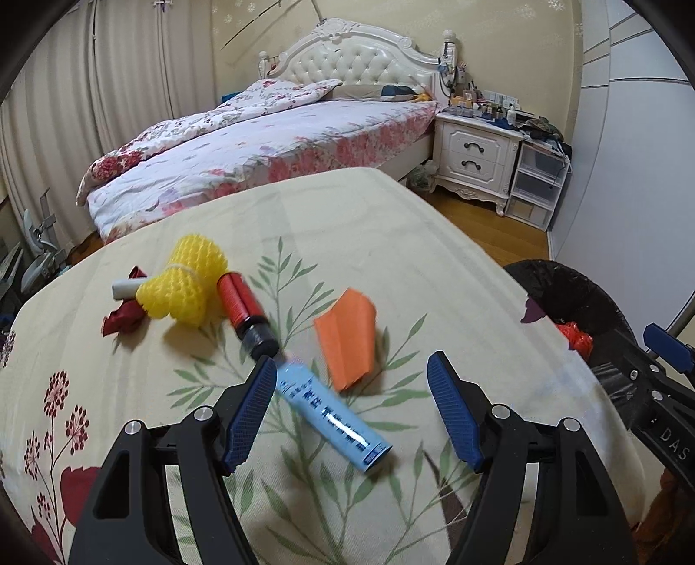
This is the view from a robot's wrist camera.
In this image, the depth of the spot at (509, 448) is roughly 54 mm.
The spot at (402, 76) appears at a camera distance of 1435 mm.
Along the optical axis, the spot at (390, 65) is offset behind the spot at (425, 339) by 1257 mm.
